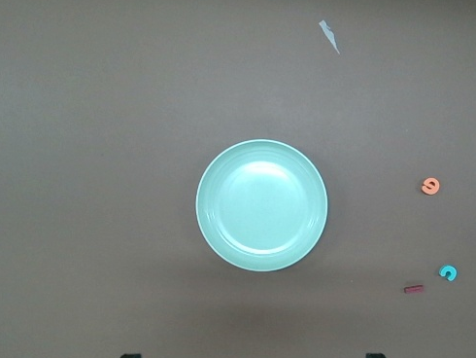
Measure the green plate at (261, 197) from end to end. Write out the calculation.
Actual span ~ 19.7 cm
Edge pixels: (262, 140), (262, 270)
Span in pixels = 270 - 140 = 130 px
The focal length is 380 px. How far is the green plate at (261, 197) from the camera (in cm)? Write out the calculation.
Distance = focal length * actual span / span in pixels = 380 * 19.7 / 130 = 57.6 cm
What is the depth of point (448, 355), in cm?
60.8
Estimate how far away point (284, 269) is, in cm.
59.9
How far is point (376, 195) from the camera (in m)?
0.584
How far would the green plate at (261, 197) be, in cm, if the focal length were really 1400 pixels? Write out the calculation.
Distance = focal length * actual span / span in pixels = 1400 * 19.7 / 130 = 212.2 cm
